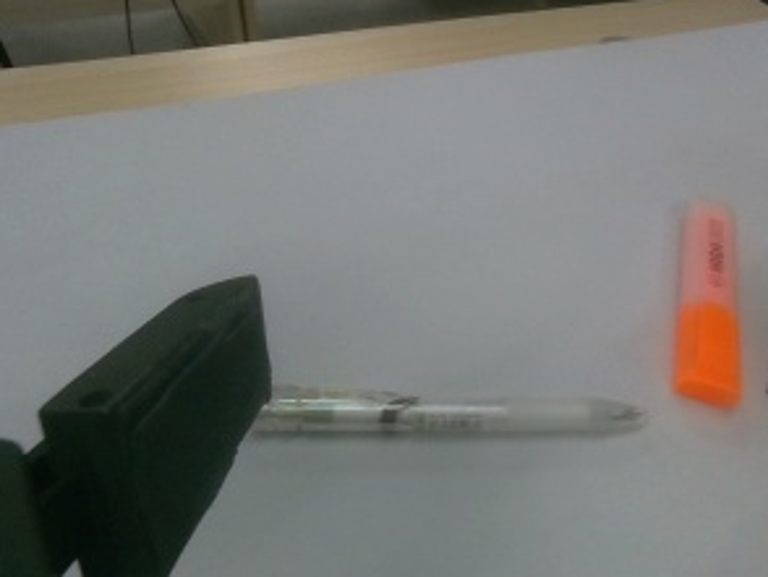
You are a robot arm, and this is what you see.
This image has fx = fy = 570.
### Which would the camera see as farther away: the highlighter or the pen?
the highlighter

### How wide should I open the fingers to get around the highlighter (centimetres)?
2.3cm

